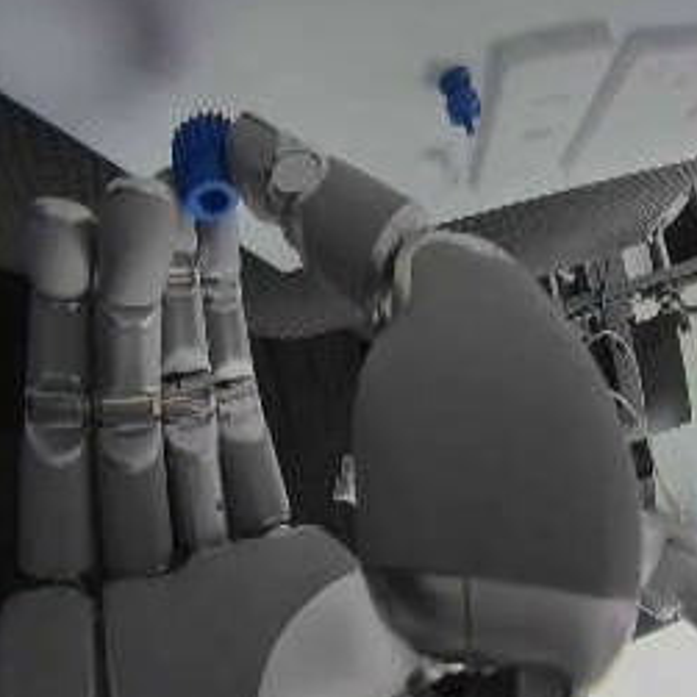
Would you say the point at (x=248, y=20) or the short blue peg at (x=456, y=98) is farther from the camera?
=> the short blue peg at (x=456, y=98)
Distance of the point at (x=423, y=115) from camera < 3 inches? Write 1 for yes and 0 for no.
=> 0
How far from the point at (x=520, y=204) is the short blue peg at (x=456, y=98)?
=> 7.3 inches
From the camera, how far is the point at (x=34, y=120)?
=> 3.7 inches
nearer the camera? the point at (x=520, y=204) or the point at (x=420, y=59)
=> the point at (x=420, y=59)
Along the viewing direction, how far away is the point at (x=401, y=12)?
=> 3.9 inches
